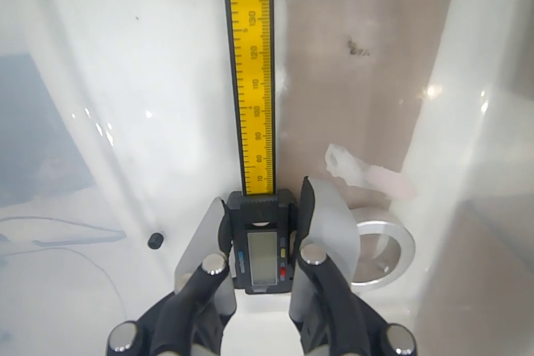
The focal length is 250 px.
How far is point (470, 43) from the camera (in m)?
0.086
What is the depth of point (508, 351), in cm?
9.9
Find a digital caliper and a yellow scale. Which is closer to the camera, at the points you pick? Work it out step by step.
Digital caliper: pixel (261, 251), depth ≈ 12.0 cm
Yellow scale: pixel (249, 69), depth ≈ 8.5 cm
Compare the depths: 8.5 < 12.0
Answer: yellow scale
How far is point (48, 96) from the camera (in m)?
0.103
